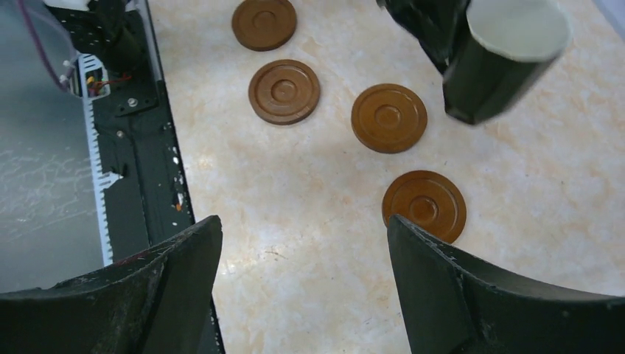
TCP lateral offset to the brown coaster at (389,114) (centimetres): right: 11.8
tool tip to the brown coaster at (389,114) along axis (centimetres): 29.4
